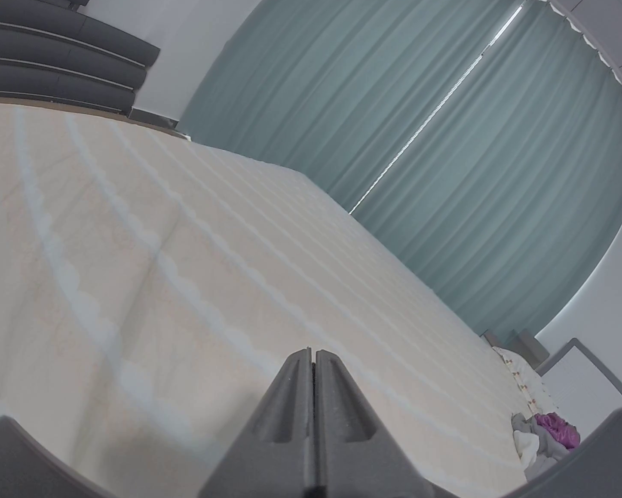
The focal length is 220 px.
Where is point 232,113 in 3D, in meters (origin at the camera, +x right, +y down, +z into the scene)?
(-0.609, -1.033, 1.491)

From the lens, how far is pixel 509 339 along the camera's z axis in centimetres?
124.9

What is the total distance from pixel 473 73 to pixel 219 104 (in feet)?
6.026

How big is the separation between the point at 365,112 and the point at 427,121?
386 mm

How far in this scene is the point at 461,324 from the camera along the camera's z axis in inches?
36.93

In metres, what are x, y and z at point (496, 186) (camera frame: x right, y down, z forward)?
(1.123, -0.372, 1.074)

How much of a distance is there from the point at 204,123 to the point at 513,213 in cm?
235.1

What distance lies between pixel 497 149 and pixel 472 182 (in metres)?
0.273

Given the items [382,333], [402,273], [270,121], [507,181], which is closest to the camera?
[382,333]

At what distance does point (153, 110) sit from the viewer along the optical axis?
139.3 centimetres

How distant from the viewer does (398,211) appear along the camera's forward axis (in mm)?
1297

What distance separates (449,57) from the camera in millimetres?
965

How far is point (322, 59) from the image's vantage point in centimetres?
121.8

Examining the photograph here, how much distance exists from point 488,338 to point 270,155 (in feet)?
6.501

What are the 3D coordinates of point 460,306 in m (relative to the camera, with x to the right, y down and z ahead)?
(1.003, 0.393, 1.302)

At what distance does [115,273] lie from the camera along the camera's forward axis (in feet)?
0.416

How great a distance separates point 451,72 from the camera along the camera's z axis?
0.990 meters

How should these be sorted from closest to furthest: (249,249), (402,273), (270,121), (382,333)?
(249,249), (382,333), (402,273), (270,121)

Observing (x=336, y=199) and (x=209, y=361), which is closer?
(x=209, y=361)

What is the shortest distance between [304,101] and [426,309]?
56.19 inches

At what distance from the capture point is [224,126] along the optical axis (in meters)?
1.536

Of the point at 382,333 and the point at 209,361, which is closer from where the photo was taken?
the point at 209,361

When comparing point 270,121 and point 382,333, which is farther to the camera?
point 270,121
